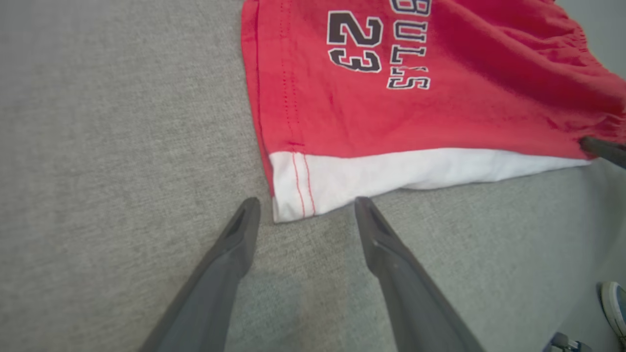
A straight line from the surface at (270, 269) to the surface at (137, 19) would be 13.9 centimetres long.
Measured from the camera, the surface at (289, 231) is 10.2 centimetres away.
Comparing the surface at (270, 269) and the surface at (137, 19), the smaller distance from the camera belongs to the surface at (270, 269).
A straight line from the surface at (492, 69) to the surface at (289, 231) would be 16.9 centimetres long.
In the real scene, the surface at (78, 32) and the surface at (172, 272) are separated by 12.0 centimetres, point to point.
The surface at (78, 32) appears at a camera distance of 10.3 centimetres.
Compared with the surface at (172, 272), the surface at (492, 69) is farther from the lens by 7.1 centimetres.
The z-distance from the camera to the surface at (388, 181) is 11.8 centimetres.
